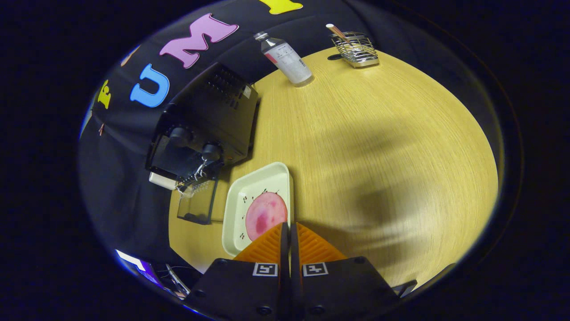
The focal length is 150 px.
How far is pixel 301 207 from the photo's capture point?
0.596ft

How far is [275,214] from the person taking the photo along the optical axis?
6.83 inches

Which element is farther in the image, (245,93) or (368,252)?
(245,93)

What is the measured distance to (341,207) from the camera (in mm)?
152

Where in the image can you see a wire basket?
(359, 49)

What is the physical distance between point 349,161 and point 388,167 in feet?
0.164

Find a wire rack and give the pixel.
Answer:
(201, 169)

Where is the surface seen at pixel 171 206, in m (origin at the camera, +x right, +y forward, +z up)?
(-0.663, 0.593, -0.258)

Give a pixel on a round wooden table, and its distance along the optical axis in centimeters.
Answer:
(378, 147), 15.1 centimeters

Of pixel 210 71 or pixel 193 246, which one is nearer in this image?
pixel 210 71

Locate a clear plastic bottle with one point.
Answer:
(287, 59)

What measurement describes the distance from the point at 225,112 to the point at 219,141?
7.0cm

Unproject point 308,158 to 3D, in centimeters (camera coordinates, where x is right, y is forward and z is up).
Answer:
(2.7, 20.6, 1.4)

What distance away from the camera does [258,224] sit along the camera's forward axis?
0.601 ft

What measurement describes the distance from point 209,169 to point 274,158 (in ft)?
0.492

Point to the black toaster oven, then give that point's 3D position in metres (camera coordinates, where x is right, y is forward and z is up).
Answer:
(213, 116), at (-0.126, 0.208, 0.097)

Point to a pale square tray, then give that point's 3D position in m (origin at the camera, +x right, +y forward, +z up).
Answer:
(242, 195), at (-0.081, 0.242, -0.059)

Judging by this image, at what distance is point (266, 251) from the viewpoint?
9.1cm

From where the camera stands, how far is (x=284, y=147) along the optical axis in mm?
242

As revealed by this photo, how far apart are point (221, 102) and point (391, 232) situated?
0.340 metres

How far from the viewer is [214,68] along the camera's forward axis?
0.224 m

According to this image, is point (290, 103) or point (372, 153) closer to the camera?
point (372, 153)

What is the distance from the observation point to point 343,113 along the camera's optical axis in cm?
19.9
